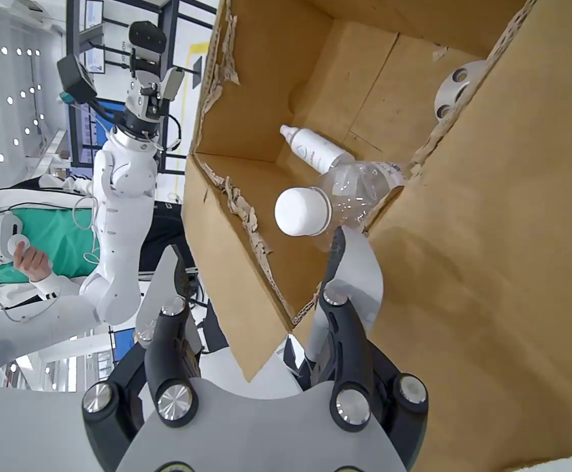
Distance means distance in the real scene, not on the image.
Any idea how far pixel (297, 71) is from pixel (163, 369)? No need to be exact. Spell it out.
three hundred eighty-four millimetres
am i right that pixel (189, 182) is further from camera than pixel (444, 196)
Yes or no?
yes
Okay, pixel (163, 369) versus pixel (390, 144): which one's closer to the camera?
pixel (163, 369)
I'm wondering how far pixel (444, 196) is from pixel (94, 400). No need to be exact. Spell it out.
one hundred fifty-two millimetres
